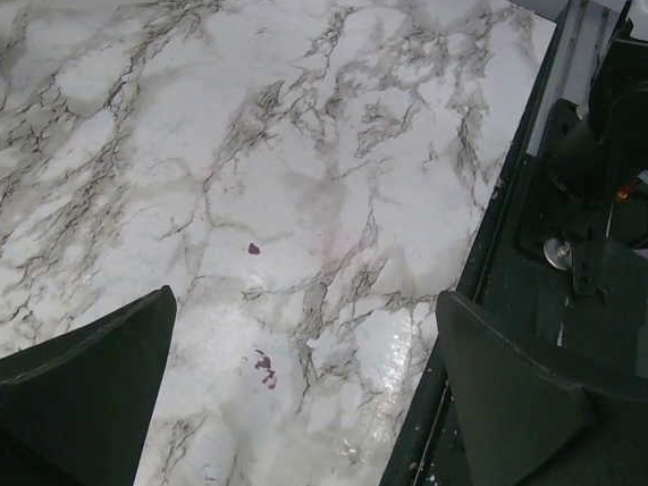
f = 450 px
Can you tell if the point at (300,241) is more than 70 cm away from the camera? No.
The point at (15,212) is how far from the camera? About 29.0 cm.
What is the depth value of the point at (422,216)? About 35.2 cm.
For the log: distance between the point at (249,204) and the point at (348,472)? About 18.9 cm.
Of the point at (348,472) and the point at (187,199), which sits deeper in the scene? The point at (187,199).
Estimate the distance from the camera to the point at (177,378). About 26.1 cm.
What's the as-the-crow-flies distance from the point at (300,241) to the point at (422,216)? About 10.2 cm.
